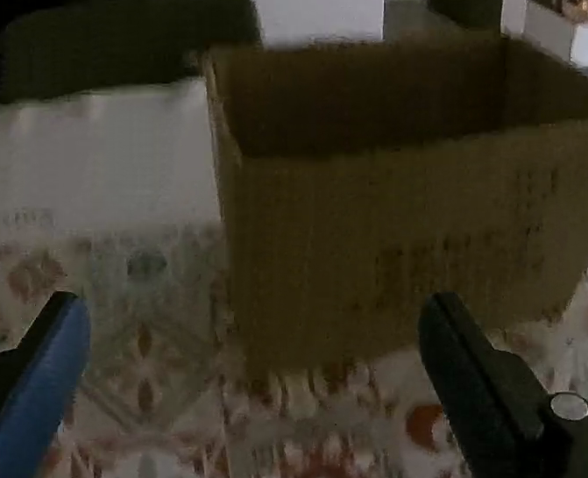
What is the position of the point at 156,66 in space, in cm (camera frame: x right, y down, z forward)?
(-17.9, -22.3, 66.1)

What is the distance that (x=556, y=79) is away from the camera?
323 millimetres

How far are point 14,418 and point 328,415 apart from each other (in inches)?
9.51

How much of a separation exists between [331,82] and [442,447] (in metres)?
0.241

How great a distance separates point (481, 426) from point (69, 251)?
0.387m

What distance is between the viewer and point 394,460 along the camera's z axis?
0.274 meters

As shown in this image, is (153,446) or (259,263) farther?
(153,446)

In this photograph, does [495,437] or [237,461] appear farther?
[237,461]

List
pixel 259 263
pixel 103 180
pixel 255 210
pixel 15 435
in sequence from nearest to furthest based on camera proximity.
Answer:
pixel 15 435, pixel 255 210, pixel 259 263, pixel 103 180

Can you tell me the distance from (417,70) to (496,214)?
0.143 meters

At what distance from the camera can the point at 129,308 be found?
1.187ft

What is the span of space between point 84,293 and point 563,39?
232.1 centimetres

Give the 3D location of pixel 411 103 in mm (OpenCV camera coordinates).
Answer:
(86, -96, 375)

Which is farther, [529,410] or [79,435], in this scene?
[79,435]

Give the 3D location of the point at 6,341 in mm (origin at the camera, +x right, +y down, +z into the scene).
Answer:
(-196, 77, 333)

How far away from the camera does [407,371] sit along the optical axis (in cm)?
32.0

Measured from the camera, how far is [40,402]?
88 mm

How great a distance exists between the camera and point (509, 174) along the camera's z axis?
0.250 m

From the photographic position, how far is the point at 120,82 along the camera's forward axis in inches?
25.83

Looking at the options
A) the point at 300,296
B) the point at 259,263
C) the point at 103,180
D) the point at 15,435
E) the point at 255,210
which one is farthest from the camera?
the point at 103,180

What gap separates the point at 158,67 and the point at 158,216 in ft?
1.001

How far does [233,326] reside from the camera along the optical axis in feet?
1.150

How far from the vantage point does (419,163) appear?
0.234m
